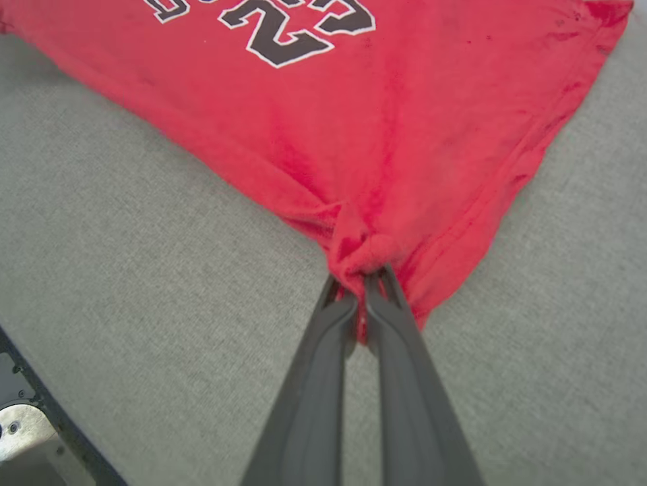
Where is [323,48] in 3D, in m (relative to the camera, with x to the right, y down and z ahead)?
(0.000, -0.125, 0.211)

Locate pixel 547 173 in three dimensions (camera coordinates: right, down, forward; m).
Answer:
(0.131, -0.041, 0.179)

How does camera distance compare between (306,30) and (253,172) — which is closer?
(253,172)

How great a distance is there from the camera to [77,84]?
0.771 ft

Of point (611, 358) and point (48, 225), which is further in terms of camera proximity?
point (48, 225)

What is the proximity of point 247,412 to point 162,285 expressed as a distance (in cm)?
8.0

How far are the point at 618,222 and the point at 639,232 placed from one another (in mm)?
13

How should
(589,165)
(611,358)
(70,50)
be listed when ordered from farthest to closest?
1. (70,50)
2. (589,165)
3. (611,358)

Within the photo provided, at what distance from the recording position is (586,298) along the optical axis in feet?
0.508

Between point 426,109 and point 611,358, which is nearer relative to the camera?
point 611,358

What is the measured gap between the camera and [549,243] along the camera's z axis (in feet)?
0.542

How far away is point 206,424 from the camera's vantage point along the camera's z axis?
0.535ft

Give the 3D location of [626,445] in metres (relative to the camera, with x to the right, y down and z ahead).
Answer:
(0.139, 0.094, 0.133)

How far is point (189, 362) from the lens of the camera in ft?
0.564

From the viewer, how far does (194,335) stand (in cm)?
17.5

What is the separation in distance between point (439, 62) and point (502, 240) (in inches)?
4.73

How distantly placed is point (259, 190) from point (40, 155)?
0.162 m

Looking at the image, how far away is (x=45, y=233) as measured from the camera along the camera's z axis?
0.206 metres

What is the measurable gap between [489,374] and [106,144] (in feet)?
0.842

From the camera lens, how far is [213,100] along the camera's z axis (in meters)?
0.198

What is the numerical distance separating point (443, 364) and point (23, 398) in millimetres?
453

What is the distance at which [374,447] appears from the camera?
149 mm

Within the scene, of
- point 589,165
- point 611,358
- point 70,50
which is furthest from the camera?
point 70,50
